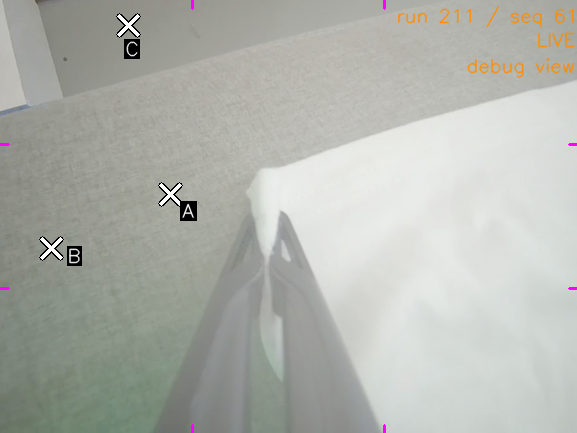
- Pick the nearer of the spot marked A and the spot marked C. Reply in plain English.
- The nearer one is the spot marked A.
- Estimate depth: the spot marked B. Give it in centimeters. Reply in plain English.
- Somewhere near 8.8 cm.
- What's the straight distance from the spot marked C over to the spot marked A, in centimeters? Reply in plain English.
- Around 55.8 cm.
